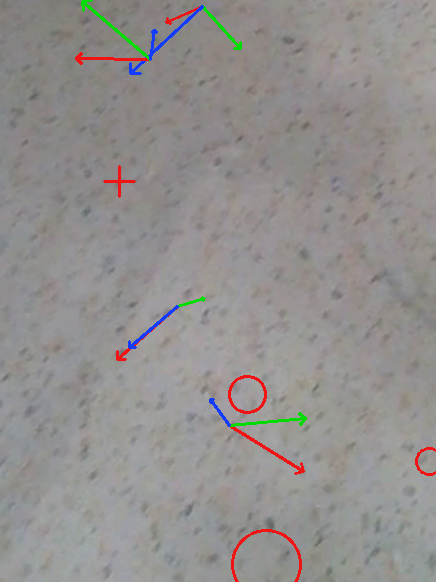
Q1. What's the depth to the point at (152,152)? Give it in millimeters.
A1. 285 millimetres.

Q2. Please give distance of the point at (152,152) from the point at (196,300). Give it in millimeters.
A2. 62 millimetres.

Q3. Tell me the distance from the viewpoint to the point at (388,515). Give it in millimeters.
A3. 243 millimetres.

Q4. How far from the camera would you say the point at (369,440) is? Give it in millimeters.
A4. 250 millimetres.

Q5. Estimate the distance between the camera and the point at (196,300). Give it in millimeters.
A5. 267 millimetres.

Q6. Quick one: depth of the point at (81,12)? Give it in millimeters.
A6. 307 millimetres.

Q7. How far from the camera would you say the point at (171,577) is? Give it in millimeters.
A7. 239 millimetres.

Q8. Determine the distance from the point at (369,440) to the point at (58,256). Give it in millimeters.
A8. 126 millimetres.

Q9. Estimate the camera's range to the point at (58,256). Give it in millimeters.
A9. 273 millimetres.

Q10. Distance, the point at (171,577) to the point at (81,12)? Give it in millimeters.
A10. 219 millimetres.

